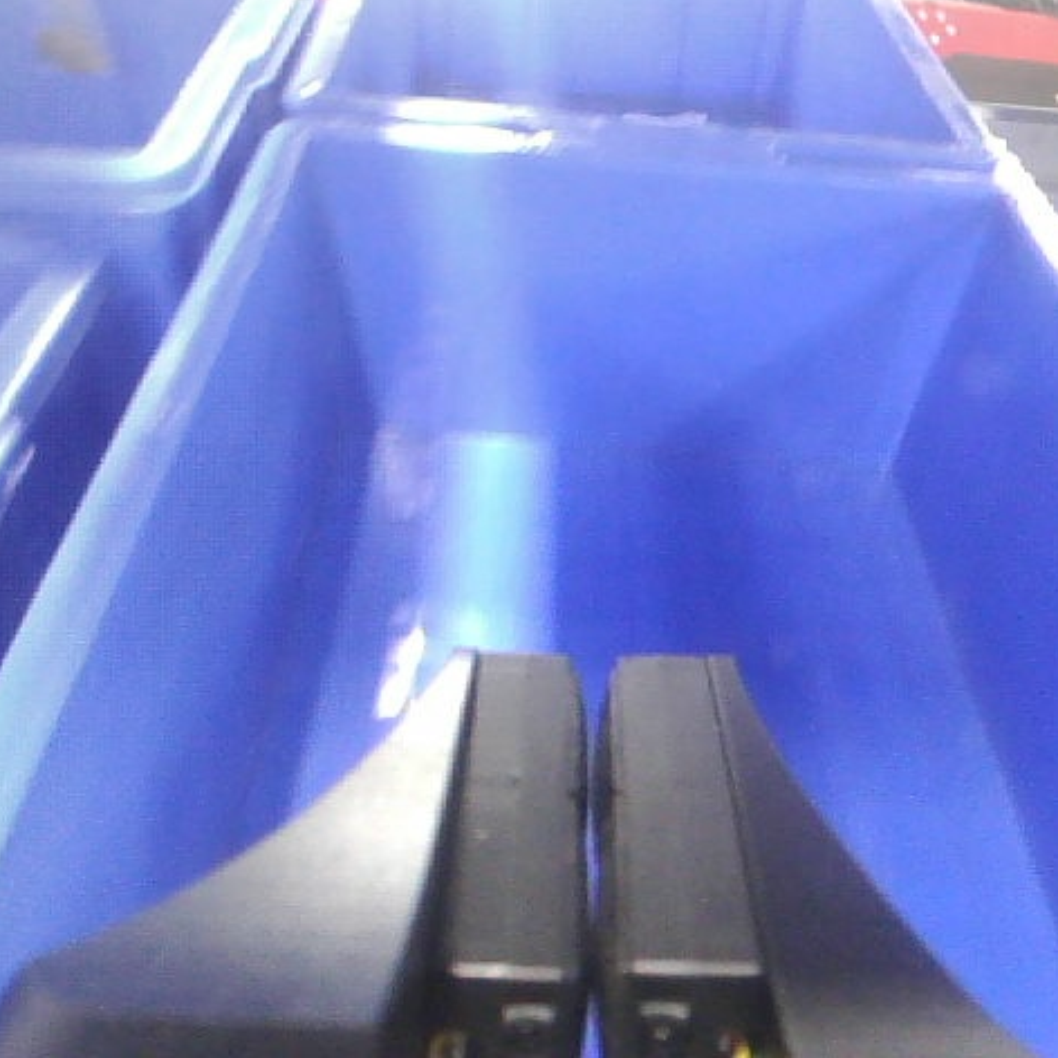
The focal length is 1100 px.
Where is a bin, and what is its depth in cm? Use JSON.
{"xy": [828, 59], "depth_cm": 77.8}
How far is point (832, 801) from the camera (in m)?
0.444
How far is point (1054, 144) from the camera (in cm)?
101.4
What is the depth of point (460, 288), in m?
0.545
